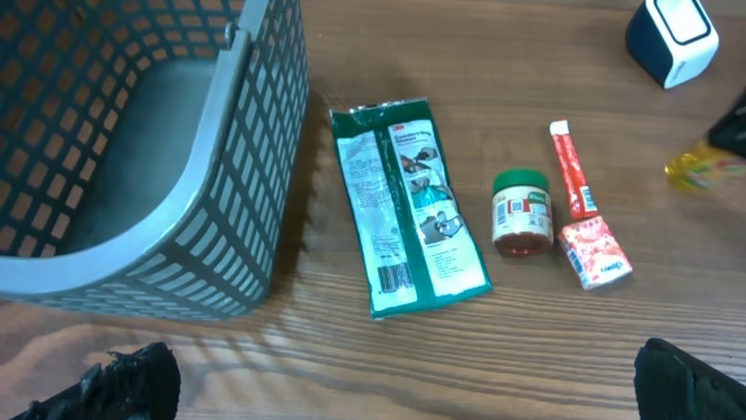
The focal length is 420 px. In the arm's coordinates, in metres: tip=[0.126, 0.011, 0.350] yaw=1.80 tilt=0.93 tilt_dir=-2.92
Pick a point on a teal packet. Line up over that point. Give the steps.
Teal packet: at (420, 252)
Where the gripper would land: (406, 417)
Offset right in the image ≈ 0.012 m
Offset up in the image ≈ 0.172 m
Image right, in the arm's axes = (cos(yaw), sin(yaw)) = (cos(1.80), sin(1.80)) = (-0.227, 0.974)
Image up, in the arm's axes = (-sin(yaw), cos(yaw)) = (-0.974, -0.227)
Move = offset right × image right + offset up × image up = 0.012 × (-0.227, 0.974) + 0.172 × (-0.974, -0.227) = (-0.170, -0.027) m
New position = tip + move = (0.126, 0.011) + (-0.170, -0.027) = (-0.044, -0.016) m
Length of the move = √((-0.170)² + (-0.027)²) = 0.172 m
Lined up before moving (within 0.02 m)? 0.172 ≥ 0.02, so no
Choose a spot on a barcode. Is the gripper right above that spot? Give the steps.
Barcode: at (394, 275)
Where the gripper would land: (406, 417)
Offset right in the image ≈ -0.017 m
Offset up in the image ≈ 0.145 m
Image right, in the arm's axes = (cos(yaw), sin(yaw)) = (cos(1.80), sin(1.80)) = (-0.227, 0.974)
Image up, in the arm's axes = (-sin(yaw), cos(yaw)) = (-0.974, -0.227)
Move = offset right × image right + offset up × image up = -0.017 × (-0.227, 0.974) + 0.145 × (-0.974, -0.227) = (-0.137, -0.049) m
New position = tip + move = (0.126, 0.011) + (-0.137, -0.049) = (-0.011, -0.038) m
Length of the move = √((-0.137)² + (-0.049)²) = 0.145 m
Lined up (within 0.02 m)? 0.145 ≥ 0.02, so no
